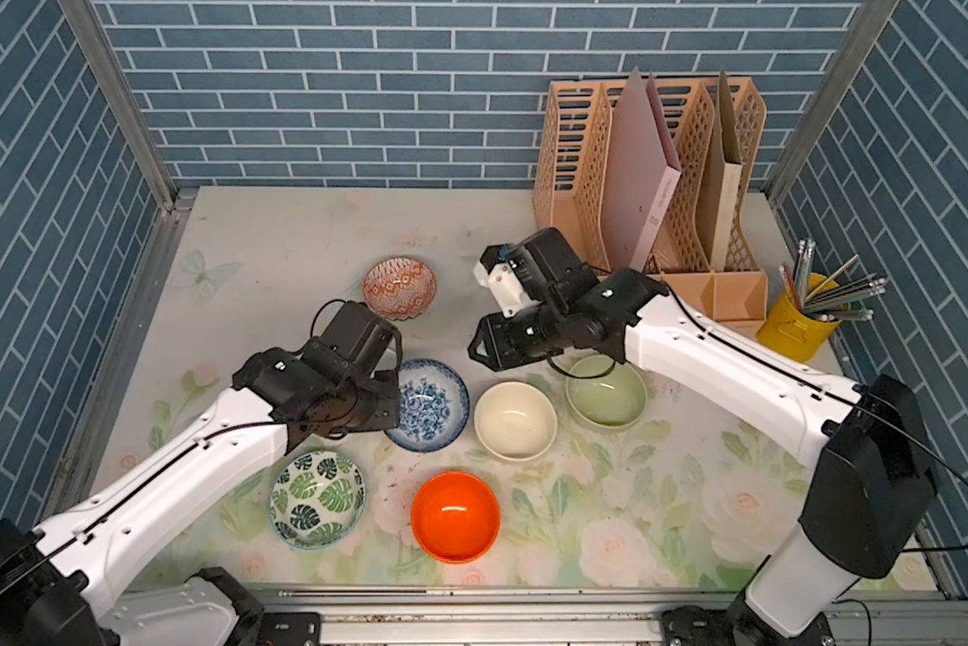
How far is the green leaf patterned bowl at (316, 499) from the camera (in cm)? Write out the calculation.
Opposite edges: (267, 499), (366, 499)
Physical size ≈ 12.7 cm
Size in the image = 366 − 267 = 99 px
Focal length ≈ 640 px
Depth = focal length × physical size / size in the image = 640 × 12.7 / 99 = 82.1 cm
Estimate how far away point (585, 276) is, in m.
0.660
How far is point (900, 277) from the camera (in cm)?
93.9
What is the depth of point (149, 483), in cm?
46.3
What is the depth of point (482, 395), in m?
0.899
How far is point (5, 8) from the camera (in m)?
0.820
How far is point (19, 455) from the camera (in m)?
0.843
